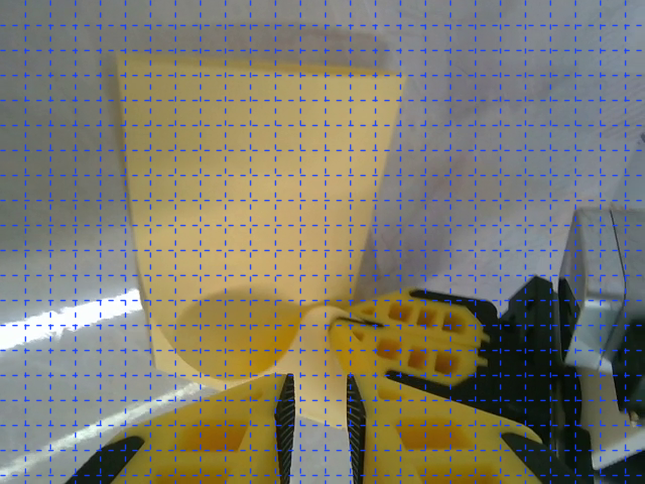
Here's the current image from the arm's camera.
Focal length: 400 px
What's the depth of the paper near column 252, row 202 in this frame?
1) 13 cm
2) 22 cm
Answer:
1
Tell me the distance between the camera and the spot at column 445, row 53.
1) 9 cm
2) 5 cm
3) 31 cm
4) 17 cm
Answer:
4
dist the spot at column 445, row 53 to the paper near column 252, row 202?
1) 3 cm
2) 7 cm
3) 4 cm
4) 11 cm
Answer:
4
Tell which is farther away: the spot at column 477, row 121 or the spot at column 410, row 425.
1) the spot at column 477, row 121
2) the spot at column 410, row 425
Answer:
1
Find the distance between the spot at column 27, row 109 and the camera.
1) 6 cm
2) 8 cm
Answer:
2
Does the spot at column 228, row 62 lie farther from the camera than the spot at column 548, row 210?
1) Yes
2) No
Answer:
2
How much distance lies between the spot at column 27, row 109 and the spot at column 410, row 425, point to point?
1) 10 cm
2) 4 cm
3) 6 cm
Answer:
1
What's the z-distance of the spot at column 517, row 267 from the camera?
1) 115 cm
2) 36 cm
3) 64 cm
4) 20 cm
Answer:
2
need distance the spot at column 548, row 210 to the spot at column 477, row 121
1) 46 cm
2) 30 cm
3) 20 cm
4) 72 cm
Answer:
3
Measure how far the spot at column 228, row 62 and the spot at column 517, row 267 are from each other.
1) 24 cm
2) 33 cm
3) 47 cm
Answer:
2
